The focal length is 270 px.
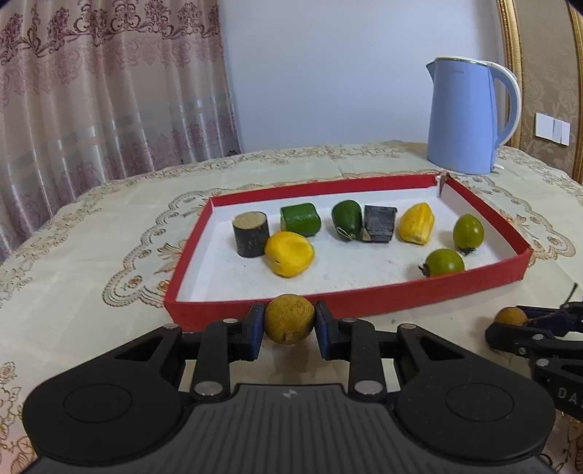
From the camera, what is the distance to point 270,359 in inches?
6.71

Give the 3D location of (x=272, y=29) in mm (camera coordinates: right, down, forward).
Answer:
(-83, -995, 990)

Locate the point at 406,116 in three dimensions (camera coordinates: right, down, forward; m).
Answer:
(0.537, -0.579, 1.077)

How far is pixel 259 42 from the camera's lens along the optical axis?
1.040m

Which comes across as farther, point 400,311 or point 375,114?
point 375,114

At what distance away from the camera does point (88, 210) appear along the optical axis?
48.4 centimetres

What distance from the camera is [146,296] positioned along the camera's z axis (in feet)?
0.769

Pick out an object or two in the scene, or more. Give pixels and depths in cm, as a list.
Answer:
- red tray (349, 300): 17.5 cm
- blue electric kettle (466, 116): 39.8 cm
- round brown-yellow longan (289, 318): 13.1 cm

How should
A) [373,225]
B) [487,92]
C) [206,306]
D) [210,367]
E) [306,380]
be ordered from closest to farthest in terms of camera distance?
1. [210,367]
2. [306,380]
3. [206,306]
4. [373,225]
5. [487,92]

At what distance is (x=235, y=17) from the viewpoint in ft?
3.218

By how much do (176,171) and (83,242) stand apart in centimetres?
31.1

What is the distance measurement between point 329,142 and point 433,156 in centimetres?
81.5

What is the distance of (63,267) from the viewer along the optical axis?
0.958ft

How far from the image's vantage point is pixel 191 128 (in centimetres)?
112.7

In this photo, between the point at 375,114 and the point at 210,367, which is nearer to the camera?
the point at 210,367

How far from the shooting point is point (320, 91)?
43.91 inches

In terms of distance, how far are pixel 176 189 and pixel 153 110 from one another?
0.647 meters

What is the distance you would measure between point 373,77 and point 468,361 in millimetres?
1270
